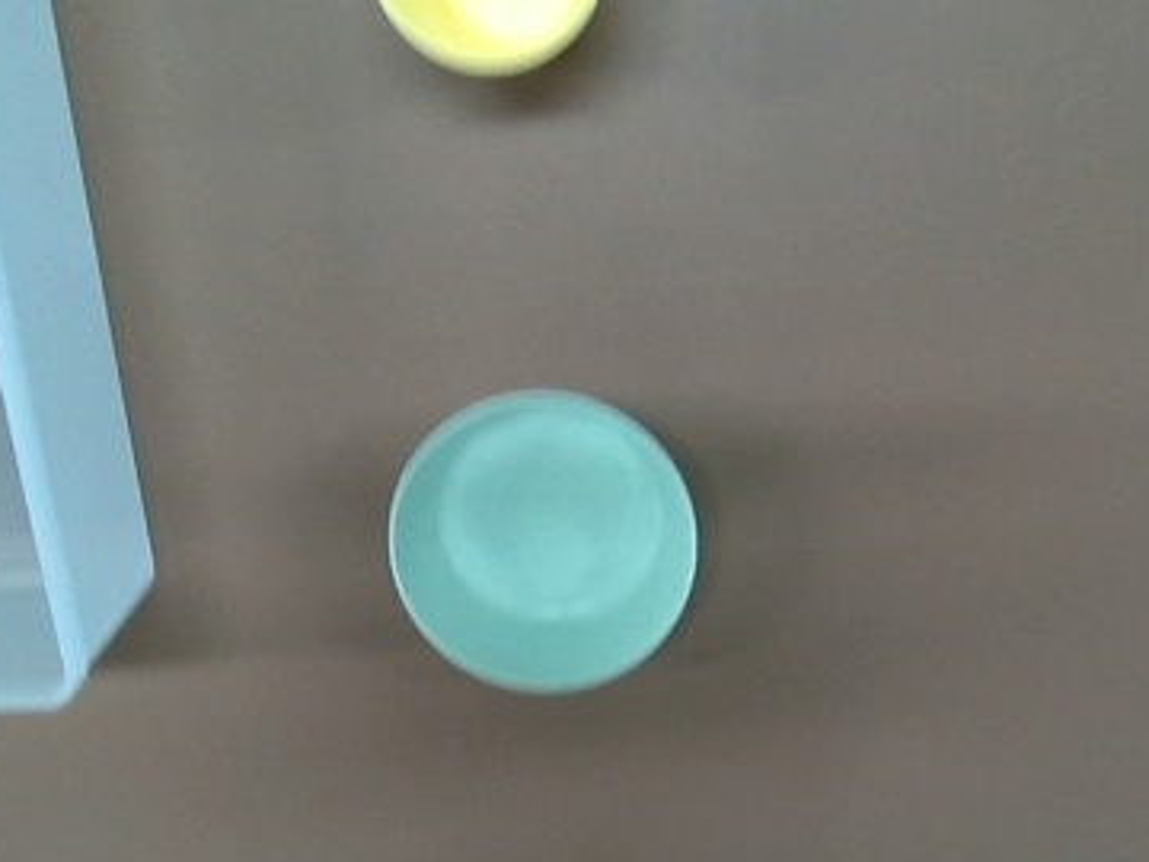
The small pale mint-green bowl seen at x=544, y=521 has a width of 0.12 metres.
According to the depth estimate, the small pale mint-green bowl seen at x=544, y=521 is 0.52 metres from the camera.
